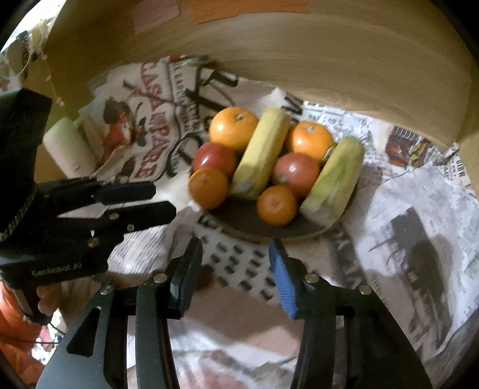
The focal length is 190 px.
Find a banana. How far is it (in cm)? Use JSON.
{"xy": [257, 164], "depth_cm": 16.7}
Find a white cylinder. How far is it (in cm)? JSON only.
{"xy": [80, 157], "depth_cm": 28.2}
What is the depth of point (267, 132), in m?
0.175
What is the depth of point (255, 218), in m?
0.168
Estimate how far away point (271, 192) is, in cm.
15.3
